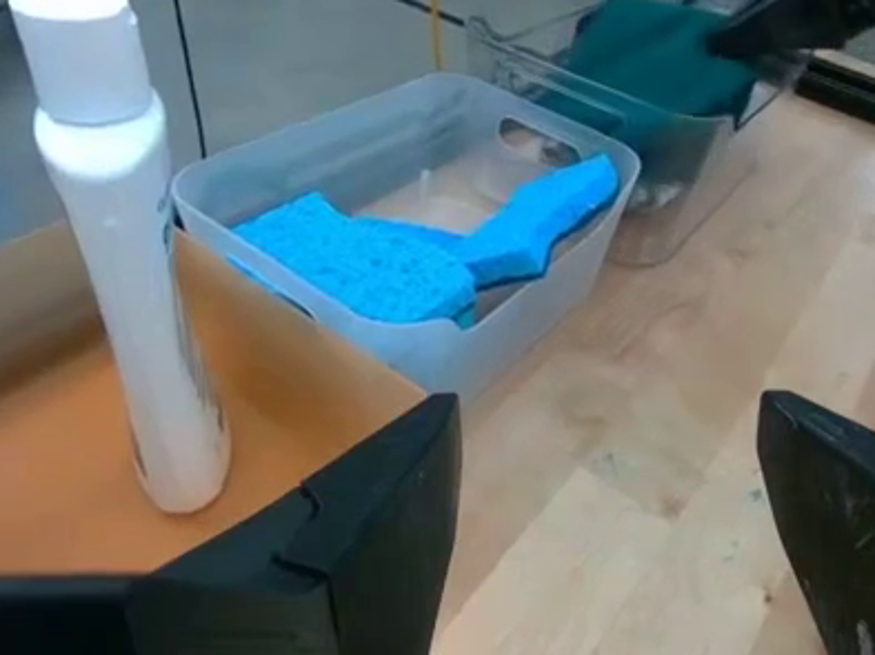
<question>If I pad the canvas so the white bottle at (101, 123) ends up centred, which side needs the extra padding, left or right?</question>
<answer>left</answer>
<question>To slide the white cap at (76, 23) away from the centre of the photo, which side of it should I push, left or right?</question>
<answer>right</answer>
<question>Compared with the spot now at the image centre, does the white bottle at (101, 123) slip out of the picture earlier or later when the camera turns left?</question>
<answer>later</answer>
